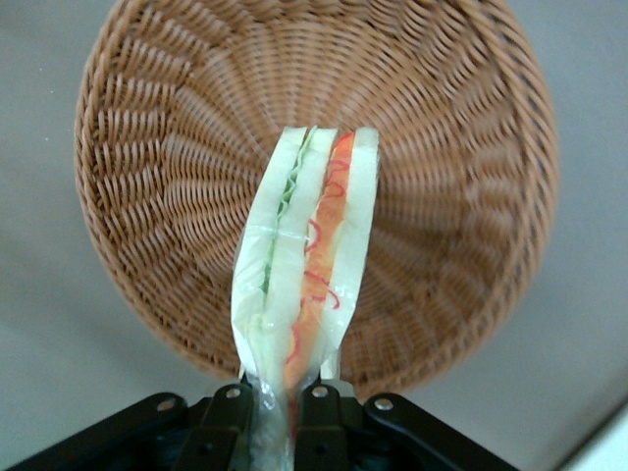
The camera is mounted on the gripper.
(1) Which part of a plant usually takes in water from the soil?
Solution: The roots
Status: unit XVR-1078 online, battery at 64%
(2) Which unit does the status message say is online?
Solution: XVR-1078
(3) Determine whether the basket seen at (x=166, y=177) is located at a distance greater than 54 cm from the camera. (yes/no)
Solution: no
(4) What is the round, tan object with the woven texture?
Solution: A wicker basket
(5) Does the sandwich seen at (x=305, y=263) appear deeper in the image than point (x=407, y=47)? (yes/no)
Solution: no
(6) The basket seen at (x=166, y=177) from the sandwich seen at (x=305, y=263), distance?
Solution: 19 cm
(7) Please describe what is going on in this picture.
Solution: A black gripper is holding a sandwich in clear wrapping, with white bread and green and orange layers. Behind it is a round wicker basket on a plain grey surface.
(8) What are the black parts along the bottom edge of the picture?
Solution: They are the jaws of the gripper.
